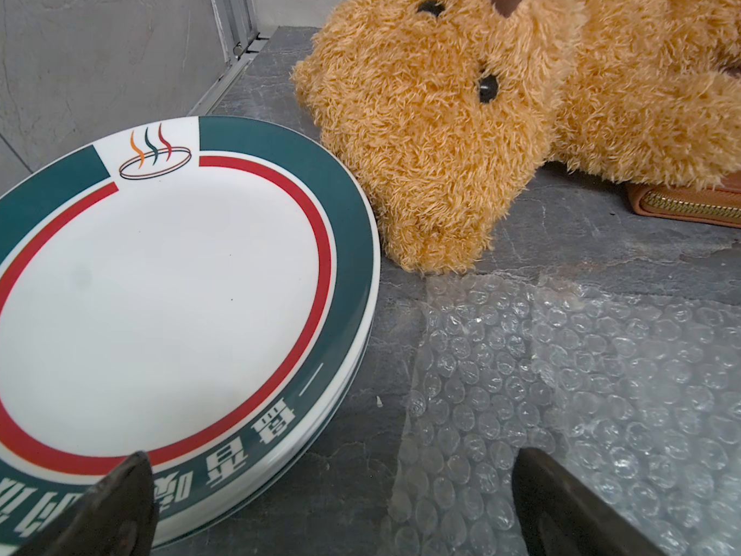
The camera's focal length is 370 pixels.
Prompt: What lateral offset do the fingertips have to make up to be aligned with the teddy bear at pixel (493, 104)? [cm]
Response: right: 6.8 cm

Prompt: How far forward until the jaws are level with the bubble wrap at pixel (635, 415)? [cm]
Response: roughly 4.4 cm

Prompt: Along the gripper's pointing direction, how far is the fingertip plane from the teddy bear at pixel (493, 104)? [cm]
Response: roughly 10.7 cm

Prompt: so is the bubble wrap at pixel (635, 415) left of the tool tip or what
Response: no

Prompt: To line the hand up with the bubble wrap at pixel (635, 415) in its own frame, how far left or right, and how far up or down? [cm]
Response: right: 12.0 cm, down: 2.3 cm

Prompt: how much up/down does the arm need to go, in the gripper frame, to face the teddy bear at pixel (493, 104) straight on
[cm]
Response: up: 8.0 cm

